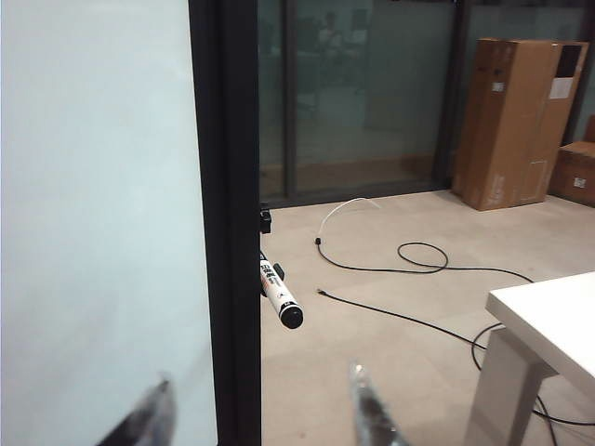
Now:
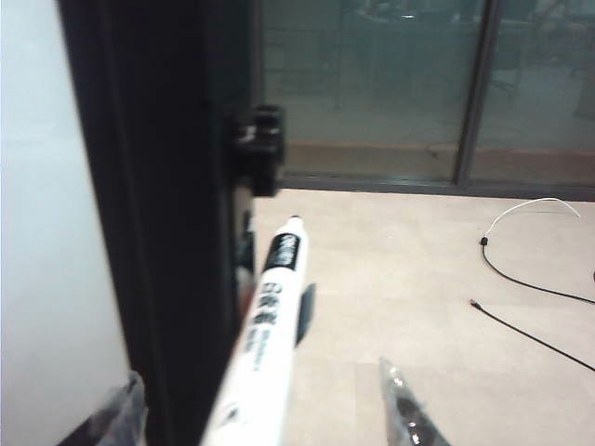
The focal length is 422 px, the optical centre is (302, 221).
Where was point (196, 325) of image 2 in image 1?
[248, 281]
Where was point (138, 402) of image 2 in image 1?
on the gripper
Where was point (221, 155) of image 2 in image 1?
[259, 218]
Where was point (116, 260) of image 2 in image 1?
[212, 264]
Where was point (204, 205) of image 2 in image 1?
[254, 236]
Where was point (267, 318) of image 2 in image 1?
[271, 274]
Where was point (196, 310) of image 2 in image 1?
[249, 275]
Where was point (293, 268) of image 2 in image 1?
[266, 258]
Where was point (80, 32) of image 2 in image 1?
[214, 188]
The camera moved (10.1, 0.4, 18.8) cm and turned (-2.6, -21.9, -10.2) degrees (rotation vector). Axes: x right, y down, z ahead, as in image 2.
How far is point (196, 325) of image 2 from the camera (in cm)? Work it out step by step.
In image 1: (248, 281)
Lens distortion: small
With the camera's turn undone = (248, 281) rotated by (2.6, 21.9, 10.2) degrees = (403, 266)
Shift in x = 403 - 196 = 207 px
Pixels from centre = 403 - 302 = 101 px
Depth = (focal length * move right - pixels from centre * move ahead) / shift = (422 * 10.1 - 101 * 18.8) / 207 = (4262.2 - 1898.8) / 207 = 2363.4 / 207 = 11.4 cm
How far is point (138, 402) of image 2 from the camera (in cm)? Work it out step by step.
In image 1: it moves with the camera, so can't triangulate
Estimated depth ≈ 9.4 cm
